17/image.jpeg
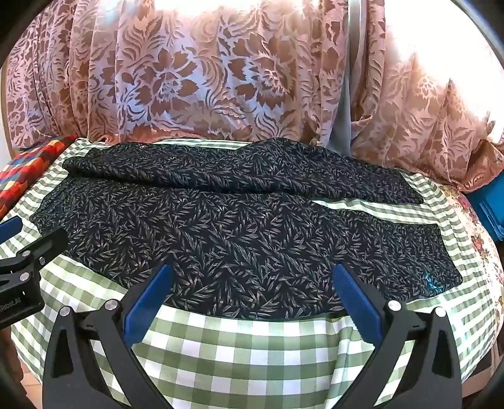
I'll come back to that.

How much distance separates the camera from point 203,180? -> approximately 0.28 m
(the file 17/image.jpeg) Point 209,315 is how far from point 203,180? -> approximately 0.19 m
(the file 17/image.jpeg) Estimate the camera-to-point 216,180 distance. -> approximately 0.28 m
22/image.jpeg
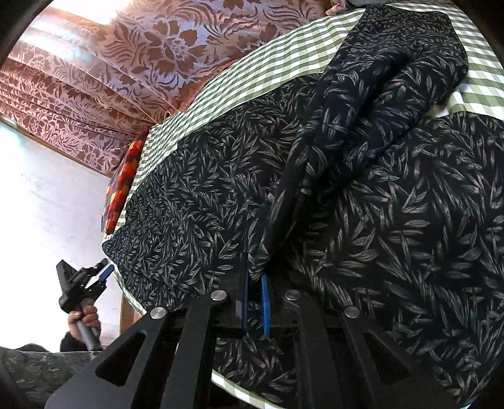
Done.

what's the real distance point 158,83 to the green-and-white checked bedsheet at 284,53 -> approximately 0.35 m
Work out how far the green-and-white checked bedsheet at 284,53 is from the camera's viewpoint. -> approximately 0.25 m
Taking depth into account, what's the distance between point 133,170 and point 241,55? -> approximately 0.55 m
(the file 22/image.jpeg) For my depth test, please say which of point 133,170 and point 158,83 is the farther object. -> point 133,170
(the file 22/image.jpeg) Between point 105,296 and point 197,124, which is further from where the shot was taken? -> point 105,296
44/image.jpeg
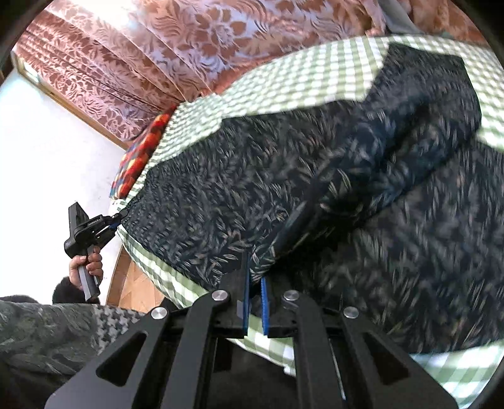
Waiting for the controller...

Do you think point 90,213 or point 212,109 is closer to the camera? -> point 212,109
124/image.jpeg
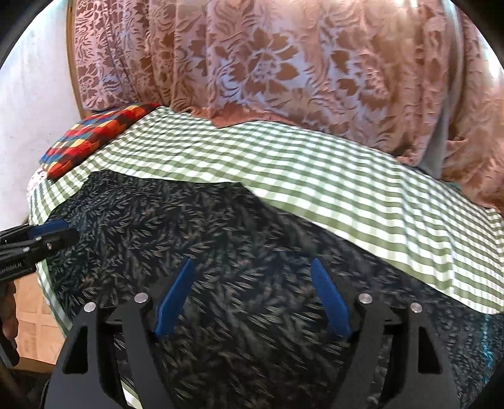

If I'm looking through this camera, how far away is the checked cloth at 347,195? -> approximately 0.26 m
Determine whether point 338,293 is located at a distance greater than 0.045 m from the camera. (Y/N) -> Y
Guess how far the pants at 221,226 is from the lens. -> approximately 0.21 m
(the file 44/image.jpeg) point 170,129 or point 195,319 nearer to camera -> point 195,319
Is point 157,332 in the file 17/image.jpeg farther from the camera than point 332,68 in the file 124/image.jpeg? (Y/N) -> N
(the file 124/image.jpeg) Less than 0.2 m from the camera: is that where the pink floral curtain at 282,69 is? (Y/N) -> N
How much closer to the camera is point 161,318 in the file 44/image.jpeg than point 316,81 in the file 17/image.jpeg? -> 0.25 m
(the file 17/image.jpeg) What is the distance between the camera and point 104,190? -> approximately 0.25 m
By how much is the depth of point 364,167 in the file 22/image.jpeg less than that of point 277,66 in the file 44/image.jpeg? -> 0.26 m
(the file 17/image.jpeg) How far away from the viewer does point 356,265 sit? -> approximately 0.21 m
